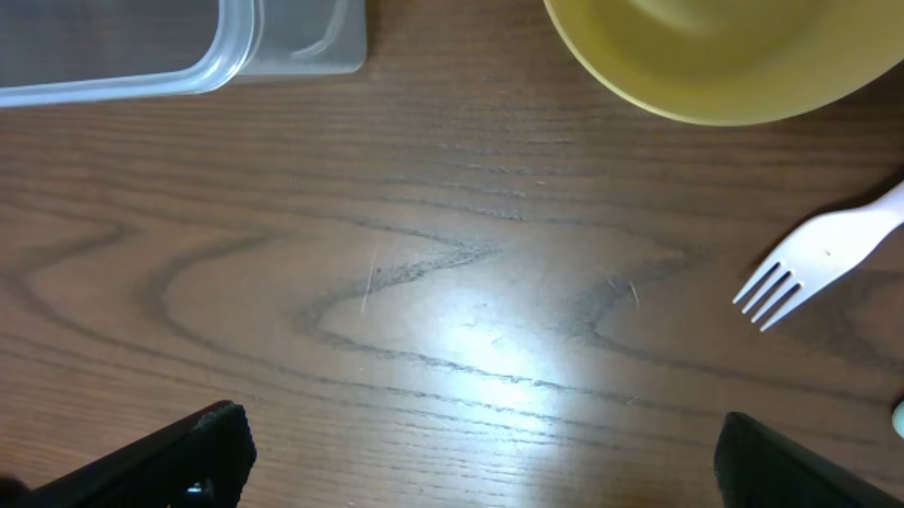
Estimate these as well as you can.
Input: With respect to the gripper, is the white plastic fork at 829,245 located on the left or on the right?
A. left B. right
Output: B. right
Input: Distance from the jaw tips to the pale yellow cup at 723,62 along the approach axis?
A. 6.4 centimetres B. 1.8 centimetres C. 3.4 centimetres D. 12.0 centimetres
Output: D. 12.0 centimetres
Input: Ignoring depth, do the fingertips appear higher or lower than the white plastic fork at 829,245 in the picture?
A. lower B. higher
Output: A. lower
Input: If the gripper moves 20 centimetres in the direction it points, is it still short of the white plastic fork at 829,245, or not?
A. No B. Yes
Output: A. No
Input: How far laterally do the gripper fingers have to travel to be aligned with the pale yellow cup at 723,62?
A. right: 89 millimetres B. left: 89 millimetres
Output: A. right: 89 millimetres
